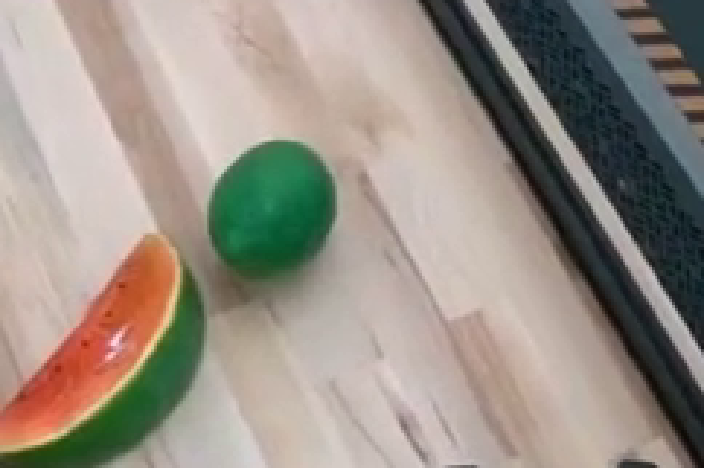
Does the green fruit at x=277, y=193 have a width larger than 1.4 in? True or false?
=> true
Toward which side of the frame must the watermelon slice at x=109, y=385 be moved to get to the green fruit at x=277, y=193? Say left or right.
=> right
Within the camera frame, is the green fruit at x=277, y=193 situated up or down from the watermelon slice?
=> up
